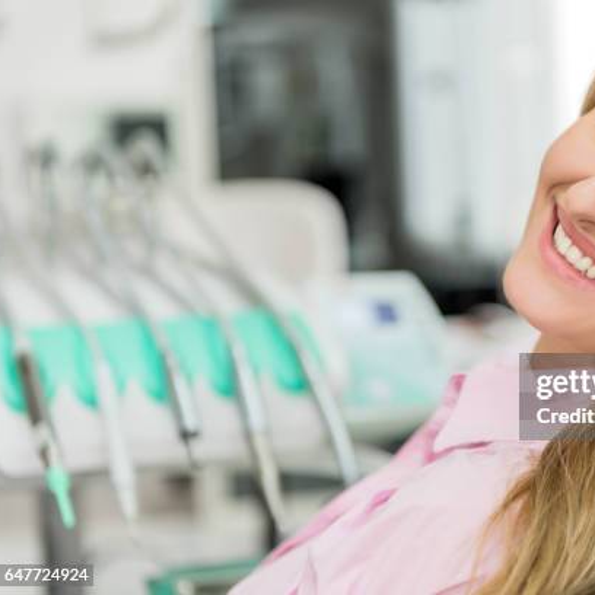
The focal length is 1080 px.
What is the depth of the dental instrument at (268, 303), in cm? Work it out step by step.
Opposite edges: (146, 134), (359, 469)
True span ≈ 33.7 cm
Span in the image = √((359 − 146)² + (469 − 134)²) = 397 px
Depth = focal length × true span ÷ span in the image = 1080 × 33.7 ÷ 397 = 91.7 cm
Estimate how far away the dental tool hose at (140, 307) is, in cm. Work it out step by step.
Opposite edges: (97, 156), (196, 467)
True span ≈ 25.3 cm
Span in the image = √((196 − 97)² + (467 − 156)²) = 326 px
Depth = focal length × true span ÷ span in the image = 1080 × 25.3 ÷ 326 = 83.8 cm
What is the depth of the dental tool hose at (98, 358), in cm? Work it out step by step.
Opposite edges: (37, 157), (138, 515)
True span ≈ 28.7 cm
Span in the image = √((138 − 37)² + (515 − 157)²) = 372 px
Depth = focal length × true span ÷ span in the image = 1080 × 28.7 ÷ 372 = 83.3 cm
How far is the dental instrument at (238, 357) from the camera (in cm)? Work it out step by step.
Opposite edges: (126, 152), (284, 511)
True span ≈ 31.3 cm
Span in the image = √((284 − 126)² + (511 − 152)²) = 392 px
Depth = focal length × true span ÷ span in the image = 1080 × 31.3 ÷ 392 = 86.2 cm
